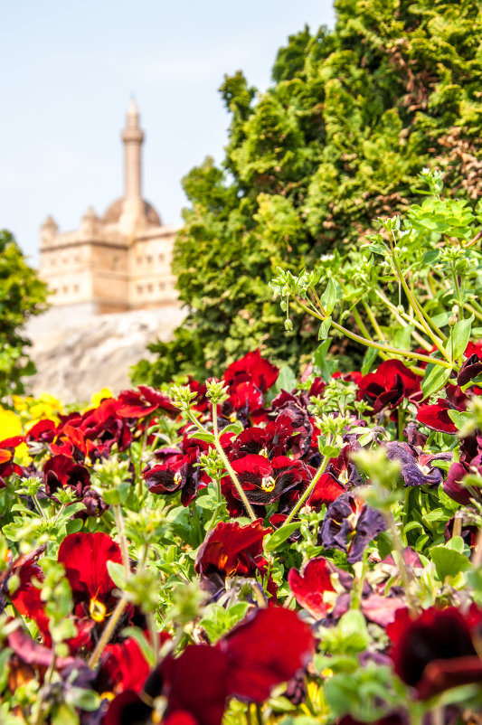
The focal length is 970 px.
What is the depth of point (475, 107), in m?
0.436
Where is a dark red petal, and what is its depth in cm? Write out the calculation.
Position in the image: (265, 652)
Opposite edges: (228, 691), (298, 618)
Size in pixels = √((298 - 228)² + (691 - 618)²) = 101 px
Real size ≈ 3.1 cm
Depth = focal length × real size / size in pixels = 970 × 3.1 / 101 = 29.8 cm
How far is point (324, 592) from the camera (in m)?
0.308
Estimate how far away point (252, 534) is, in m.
0.313
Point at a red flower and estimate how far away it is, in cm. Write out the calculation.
Position in the image: (222, 671)
Opposite edges: (103, 723), (309, 631)
Size in pixels = √((309 - 103)² + (723 - 631)²) = 226 px
Real size ≈ 6.8 cm
Depth = focal length × real size / size in pixels = 970 × 6.8 / 226 = 29.2 cm
